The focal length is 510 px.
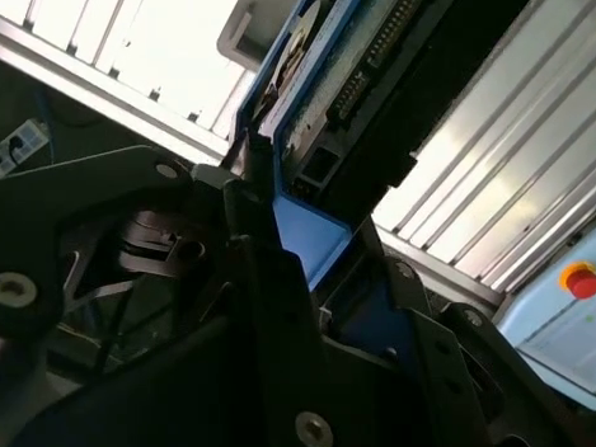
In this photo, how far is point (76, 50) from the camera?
1.414 feet

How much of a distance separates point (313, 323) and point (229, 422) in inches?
0.87

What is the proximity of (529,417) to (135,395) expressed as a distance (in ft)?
0.255

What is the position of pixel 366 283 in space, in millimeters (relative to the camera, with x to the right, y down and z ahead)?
(17, 15, 128)

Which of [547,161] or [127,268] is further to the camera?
[547,161]

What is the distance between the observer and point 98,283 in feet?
0.325

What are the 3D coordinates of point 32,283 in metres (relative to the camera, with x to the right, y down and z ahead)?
(-0.036, 0.008, 0.067)

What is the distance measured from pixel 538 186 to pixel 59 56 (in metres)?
0.475

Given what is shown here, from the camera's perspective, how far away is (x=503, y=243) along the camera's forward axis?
21.86 inches

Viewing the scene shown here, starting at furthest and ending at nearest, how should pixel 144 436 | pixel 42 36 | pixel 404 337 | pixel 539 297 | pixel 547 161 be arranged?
pixel 539 297
pixel 547 161
pixel 42 36
pixel 404 337
pixel 144 436

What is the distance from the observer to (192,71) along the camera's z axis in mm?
446

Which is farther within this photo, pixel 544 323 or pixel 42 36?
pixel 544 323

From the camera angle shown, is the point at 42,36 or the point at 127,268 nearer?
the point at 127,268

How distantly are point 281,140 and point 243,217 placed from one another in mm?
51

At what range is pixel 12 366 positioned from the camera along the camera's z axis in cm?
6.2

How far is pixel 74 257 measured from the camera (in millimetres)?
90

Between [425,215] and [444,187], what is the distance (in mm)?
36

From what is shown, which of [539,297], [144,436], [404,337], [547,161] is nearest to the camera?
[144,436]

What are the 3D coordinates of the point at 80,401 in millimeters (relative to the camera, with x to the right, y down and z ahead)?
(-27, 22, 61)

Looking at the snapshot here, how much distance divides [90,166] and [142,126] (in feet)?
1.293

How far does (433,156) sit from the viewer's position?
50.0cm

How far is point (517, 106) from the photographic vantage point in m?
0.478

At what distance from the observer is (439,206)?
529 mm
